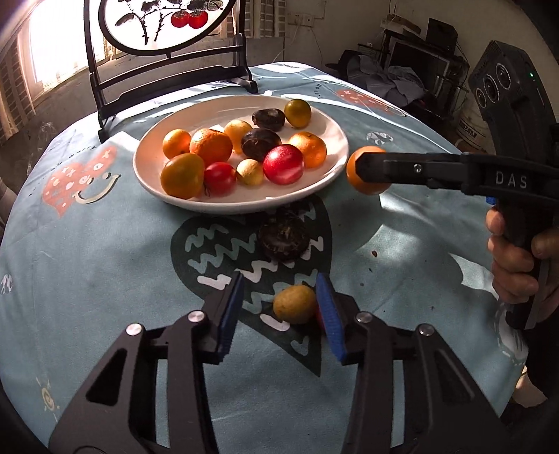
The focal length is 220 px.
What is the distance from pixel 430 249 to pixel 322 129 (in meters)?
0.21

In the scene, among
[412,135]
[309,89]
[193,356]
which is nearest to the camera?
[193,356]

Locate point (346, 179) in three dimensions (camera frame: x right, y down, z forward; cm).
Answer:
(7.5, -4.8, 23.2)

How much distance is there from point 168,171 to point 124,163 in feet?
0.53

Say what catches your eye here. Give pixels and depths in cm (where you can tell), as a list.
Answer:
- dark wrinkled fruit (284, 239): 16.1 cm
- small yellow fruit (294, 303): 12.7 cm
- white plate (324, 118): 27.5 cm
- round painted screen (161, 24)
- orange fruit (369, 188): 13.2 cm

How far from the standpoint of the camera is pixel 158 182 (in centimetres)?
19.4

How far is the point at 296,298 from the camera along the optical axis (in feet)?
0.42

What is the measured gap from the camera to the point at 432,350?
0.05 meters

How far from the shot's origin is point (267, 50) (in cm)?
87.9

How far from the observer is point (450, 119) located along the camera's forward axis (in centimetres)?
80.8

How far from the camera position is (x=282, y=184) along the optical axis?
205mm

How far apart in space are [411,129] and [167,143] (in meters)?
0.43

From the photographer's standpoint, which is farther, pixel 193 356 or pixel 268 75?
pixel 268 75

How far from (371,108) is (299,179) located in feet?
0.98

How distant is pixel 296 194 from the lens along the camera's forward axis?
0.545 feet

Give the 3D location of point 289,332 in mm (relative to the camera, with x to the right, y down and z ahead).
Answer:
(7, 77, 135)

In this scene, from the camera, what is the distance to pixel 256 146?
204 mm

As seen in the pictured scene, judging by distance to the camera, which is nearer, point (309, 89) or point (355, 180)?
point (355, 180)
